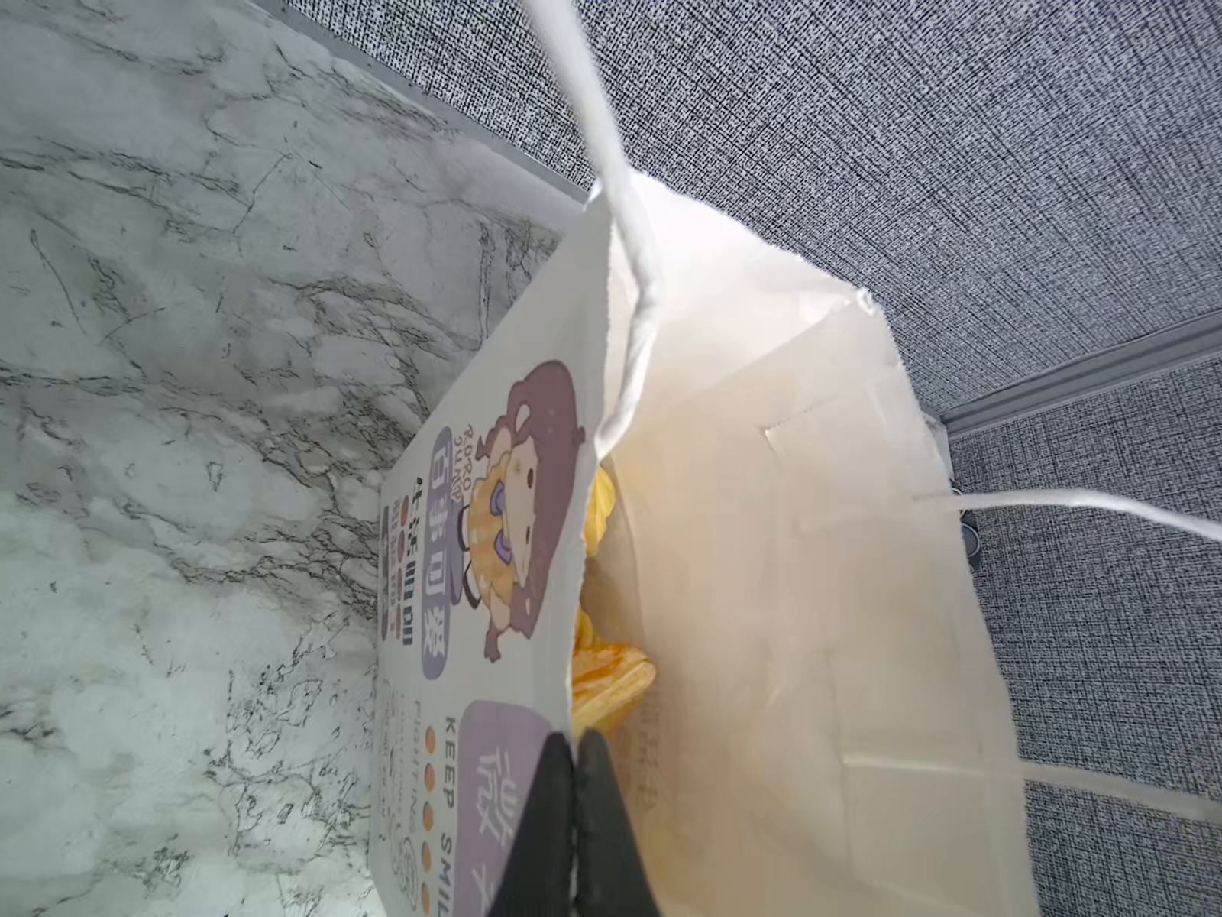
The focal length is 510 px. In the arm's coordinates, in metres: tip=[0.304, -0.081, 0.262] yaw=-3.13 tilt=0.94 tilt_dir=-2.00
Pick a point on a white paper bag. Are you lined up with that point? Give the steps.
White paper bag: at (816, 753)
Going straight down, the gripper lands at: (498, 745)
Gap right in the picture ≈ 0.110 m
Gap up in the picture ≈ -0.008 m
Picture right, in the arm's axes = (cos(yaw), sin(yaw)) = (cos(-3.13), sin(-3.13)) = (-1.000, -0.012)
Picture up, in the arm's axes = (-sin(yaw), cos(yaw)) = (0.012, -1.000)
Move = gap right × picture right + gap up × picture up = 0.110 × (-1.000, -0.012) + (-0.008) × (0.012, -1.000) = (-0.110, 0.007) m
New position = tip + move = (0.304, -0.081) + (-0.110, 0.007) = (0.194, -0.074) m
Length of the move = √((-0.110)² + 0.007²) = 0.110 m
Lined up (within 0.02 m)? 0.110 ≥ 0.02, so no
